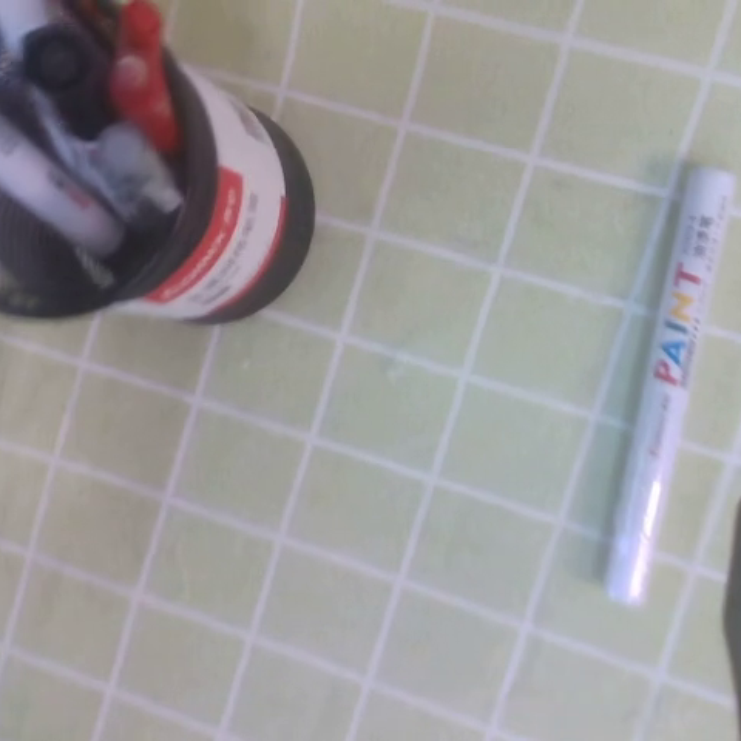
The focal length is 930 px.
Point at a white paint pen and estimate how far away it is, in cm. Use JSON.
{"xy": [707, 199], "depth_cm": 31.2}
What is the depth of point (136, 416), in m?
0.36
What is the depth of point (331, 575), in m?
0.34
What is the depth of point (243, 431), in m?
0.35
